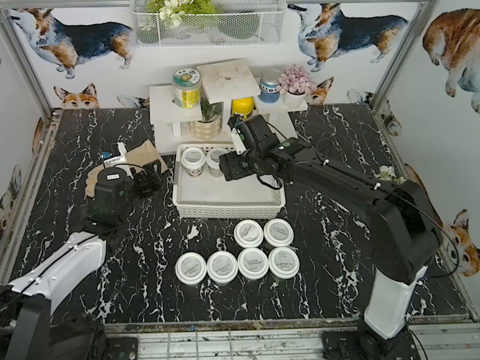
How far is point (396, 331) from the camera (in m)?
0.641
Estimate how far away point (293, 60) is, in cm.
114.6
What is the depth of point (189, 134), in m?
1.142
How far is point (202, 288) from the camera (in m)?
0.847
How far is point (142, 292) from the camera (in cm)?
84.3
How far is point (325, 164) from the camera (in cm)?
60.4
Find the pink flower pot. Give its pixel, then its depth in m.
(295, 83), 0.938 m
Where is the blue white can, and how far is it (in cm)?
(270, 78), 97.7 cm
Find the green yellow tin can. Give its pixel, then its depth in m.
(186, 81), 0.966 m
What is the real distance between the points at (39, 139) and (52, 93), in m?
0.169
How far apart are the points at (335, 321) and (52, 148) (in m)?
0.958
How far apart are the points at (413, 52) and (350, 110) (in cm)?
26.9
